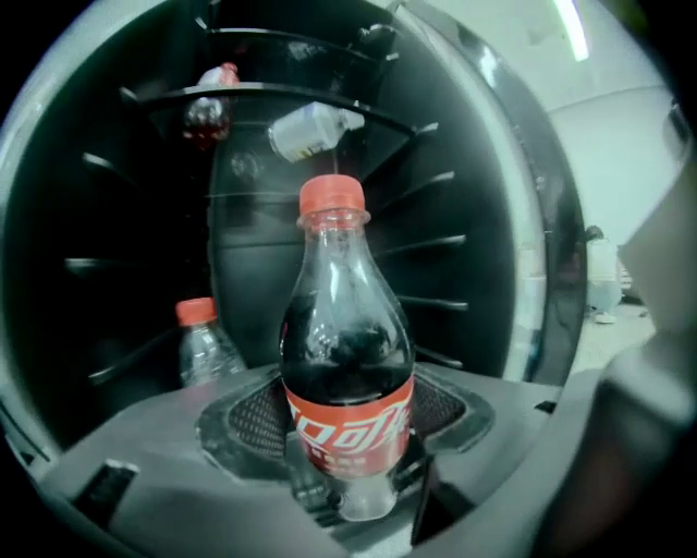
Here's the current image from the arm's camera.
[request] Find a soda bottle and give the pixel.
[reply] <349, 375>
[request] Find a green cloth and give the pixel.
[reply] The camera can't see the green cloth from here.
